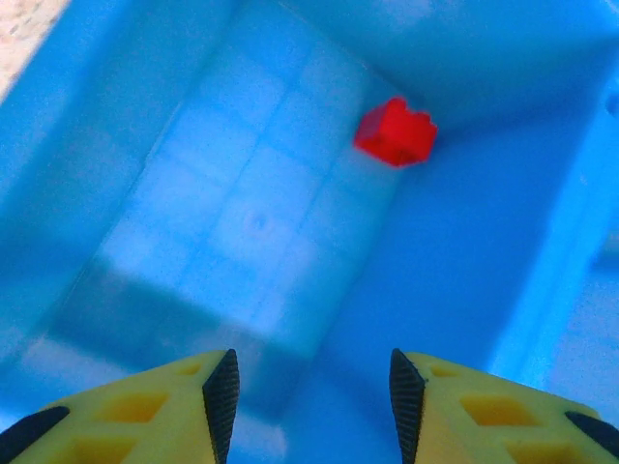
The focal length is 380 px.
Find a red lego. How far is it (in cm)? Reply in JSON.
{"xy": [396, 131], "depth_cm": 19.2}
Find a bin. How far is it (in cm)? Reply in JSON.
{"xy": [542, 243], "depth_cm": 12.2}
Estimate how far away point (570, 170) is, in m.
0.126
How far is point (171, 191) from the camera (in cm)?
18.7
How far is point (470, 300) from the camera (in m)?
0.135
